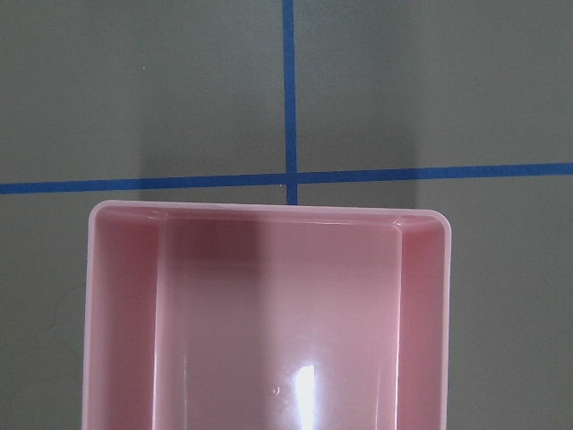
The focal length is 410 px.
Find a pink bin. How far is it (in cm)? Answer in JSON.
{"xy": [237, 317], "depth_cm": 38.0}
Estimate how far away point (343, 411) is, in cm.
37.2
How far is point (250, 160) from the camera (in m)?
0.385
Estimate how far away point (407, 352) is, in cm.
35.4
